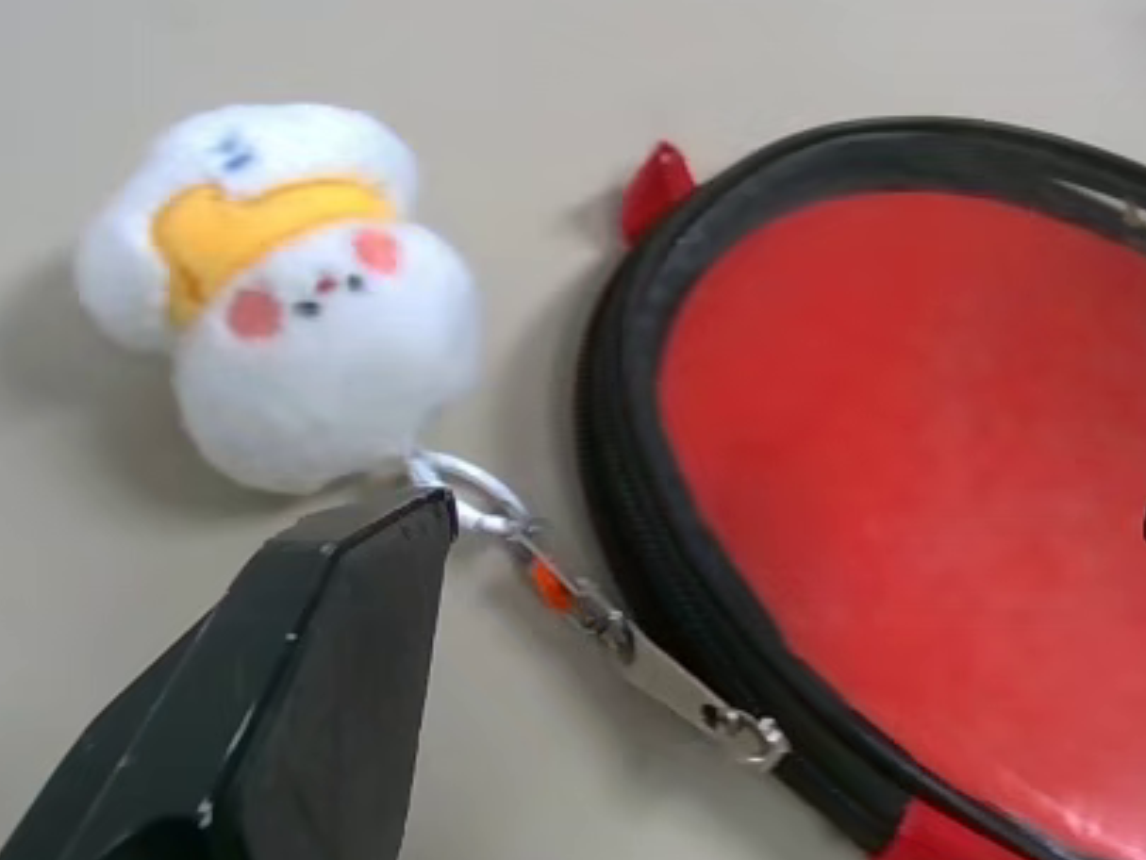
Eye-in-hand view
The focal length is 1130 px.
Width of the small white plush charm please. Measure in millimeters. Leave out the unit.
62
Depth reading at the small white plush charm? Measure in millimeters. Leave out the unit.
167
